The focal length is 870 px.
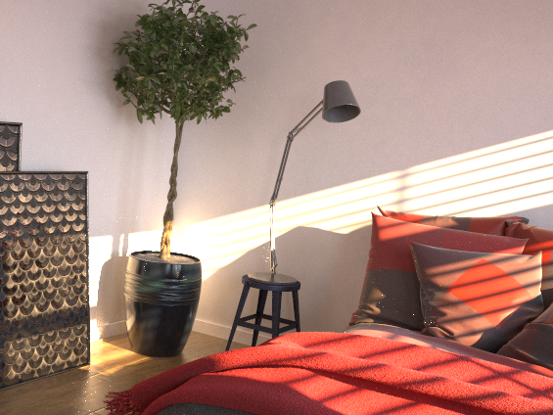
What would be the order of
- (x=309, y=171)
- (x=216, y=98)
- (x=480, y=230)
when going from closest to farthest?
(x=480, y=230) → (x=216, y=98) → (x=309, y=171)

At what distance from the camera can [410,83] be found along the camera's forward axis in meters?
4.78

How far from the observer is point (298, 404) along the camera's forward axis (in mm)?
2695

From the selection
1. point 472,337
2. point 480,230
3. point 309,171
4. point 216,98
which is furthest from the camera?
point 309,171

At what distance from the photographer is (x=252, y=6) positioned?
522 cm

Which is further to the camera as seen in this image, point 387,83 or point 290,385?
point 387,83

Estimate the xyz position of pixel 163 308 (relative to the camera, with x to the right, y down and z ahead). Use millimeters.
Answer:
(-618, 555, 4729)

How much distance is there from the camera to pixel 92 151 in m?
4.77

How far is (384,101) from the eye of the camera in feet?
15.9

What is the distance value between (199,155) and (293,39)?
94cm

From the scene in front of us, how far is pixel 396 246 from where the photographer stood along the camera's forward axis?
4.19 metres

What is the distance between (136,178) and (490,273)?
7.33 feet

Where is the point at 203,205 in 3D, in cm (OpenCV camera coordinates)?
(-46, -2, 544)

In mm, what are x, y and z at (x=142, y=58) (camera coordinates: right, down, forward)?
(-693, -771, 4440)

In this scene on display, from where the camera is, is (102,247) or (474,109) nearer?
(474,109)

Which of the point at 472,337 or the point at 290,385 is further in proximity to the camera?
the point at 472,337

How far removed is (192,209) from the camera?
18.0ft

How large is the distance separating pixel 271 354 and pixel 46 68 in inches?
86.6

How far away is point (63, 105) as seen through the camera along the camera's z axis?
451 centimetres

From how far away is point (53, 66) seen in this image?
4400mm

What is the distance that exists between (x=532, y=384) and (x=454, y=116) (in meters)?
2.08

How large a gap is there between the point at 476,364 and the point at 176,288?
2.13m

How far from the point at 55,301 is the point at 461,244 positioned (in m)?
2.01
